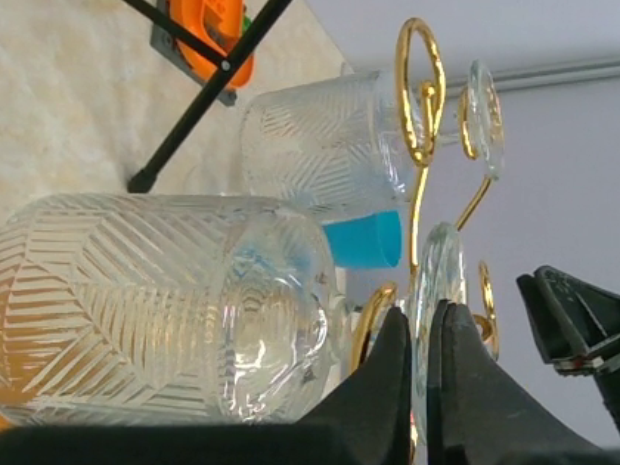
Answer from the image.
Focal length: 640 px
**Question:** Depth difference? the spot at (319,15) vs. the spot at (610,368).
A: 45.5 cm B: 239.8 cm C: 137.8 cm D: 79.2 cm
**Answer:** A

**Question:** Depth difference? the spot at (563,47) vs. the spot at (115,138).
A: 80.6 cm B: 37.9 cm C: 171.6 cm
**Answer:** B

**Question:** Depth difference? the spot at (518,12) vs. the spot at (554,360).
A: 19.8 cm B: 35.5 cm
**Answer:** B

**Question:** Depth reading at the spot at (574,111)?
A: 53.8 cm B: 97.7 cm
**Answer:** B

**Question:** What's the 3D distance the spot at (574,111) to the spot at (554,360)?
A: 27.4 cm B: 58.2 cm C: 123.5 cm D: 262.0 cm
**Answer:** B

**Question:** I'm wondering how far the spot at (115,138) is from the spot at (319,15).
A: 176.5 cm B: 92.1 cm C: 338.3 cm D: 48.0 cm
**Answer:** D

